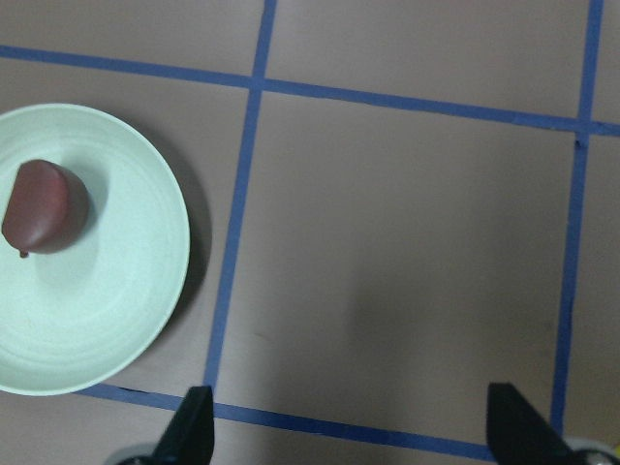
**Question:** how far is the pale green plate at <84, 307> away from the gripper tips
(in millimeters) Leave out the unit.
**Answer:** 242

